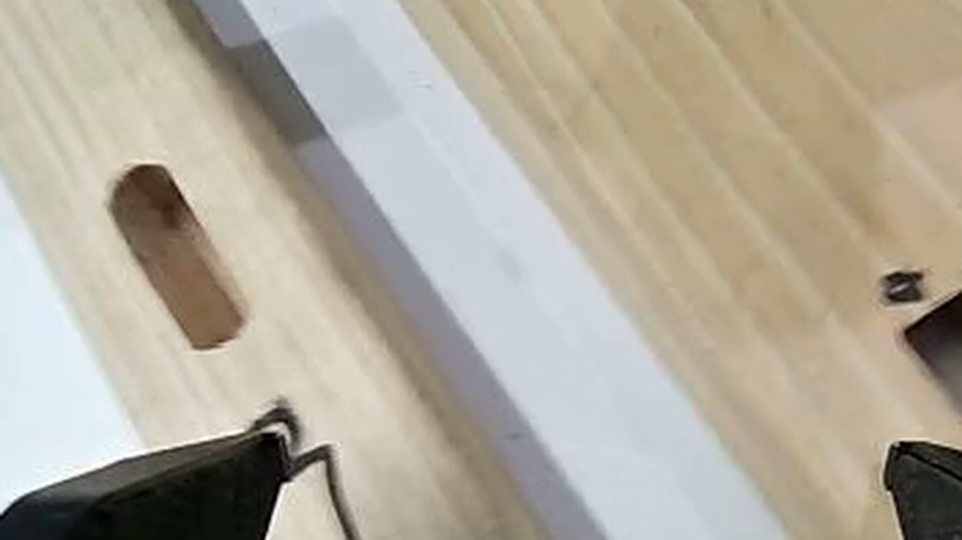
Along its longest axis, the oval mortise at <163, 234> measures 32 millimetres.
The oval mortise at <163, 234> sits 129 millimetres from the camera.
